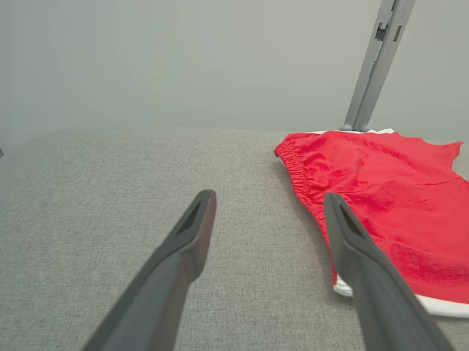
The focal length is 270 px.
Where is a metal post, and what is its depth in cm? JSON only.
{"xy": [388, 18], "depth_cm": 58.1}
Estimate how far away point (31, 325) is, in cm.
17.6
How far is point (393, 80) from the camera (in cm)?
67.2
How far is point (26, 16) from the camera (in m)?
0.512
